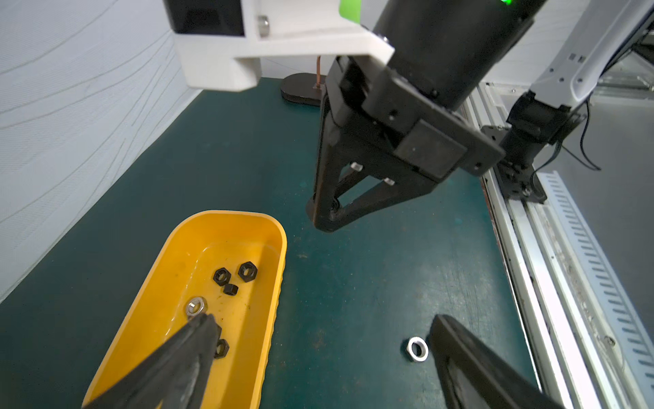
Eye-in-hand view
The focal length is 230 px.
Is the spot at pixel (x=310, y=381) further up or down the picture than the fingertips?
down
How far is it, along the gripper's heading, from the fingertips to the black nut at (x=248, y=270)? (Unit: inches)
7.8 in
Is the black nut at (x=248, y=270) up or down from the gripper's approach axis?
down
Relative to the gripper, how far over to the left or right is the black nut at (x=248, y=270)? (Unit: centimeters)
left by 11.2 cm
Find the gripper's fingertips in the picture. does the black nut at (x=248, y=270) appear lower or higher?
higher
